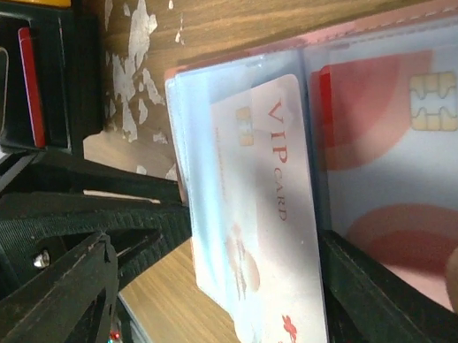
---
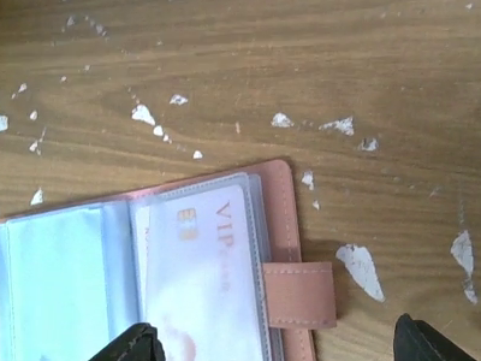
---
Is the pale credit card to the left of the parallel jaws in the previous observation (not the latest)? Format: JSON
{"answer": false}
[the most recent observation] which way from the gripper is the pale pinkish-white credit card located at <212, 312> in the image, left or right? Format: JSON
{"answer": "left"}
